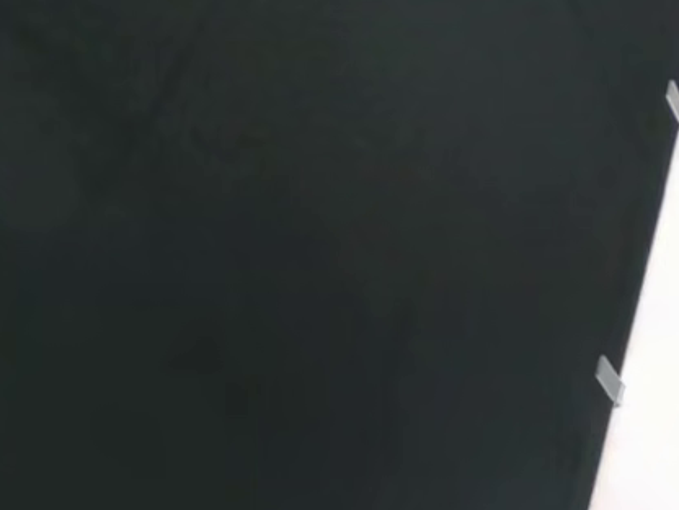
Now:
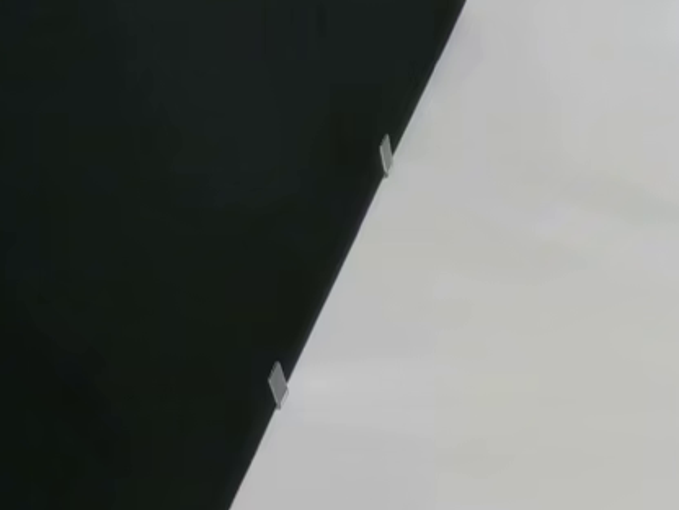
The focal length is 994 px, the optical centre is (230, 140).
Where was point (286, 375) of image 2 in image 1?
[616, 369]
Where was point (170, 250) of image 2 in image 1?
[443, 256]
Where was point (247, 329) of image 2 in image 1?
[556, 325]
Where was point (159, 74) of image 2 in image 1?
[382, 72]
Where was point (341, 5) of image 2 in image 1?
out of view
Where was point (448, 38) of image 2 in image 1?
out of view
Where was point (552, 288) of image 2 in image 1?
out of view
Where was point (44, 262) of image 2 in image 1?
[305, 292]
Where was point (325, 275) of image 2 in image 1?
[636, 250]
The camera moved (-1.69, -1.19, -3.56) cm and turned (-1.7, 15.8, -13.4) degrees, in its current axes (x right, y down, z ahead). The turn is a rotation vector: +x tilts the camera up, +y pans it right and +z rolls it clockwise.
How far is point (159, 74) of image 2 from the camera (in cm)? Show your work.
In image 1: (382, 72)
Lens distortion: small
Corrected for the turn = (382, 72) rotated by (1.7, -15.8, 13.4) degrees = (124, 48)
Disparity in x = 124 - 159 = -35 px
Pixels from centre = 124 - 230 = -106 px
Depth = (focal length * move right - pixels from centre * move ahead) / disparity = (994 * (-1.69) - (-106) * (-3.56)) / (-35) = (-1679.86 - 377.36) / (-35) = -2057.22 / (-35) = 58.8 cm
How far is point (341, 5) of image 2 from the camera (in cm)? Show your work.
In image 1: out of view, so can't triangulate
Depth ~ 81.5 cm
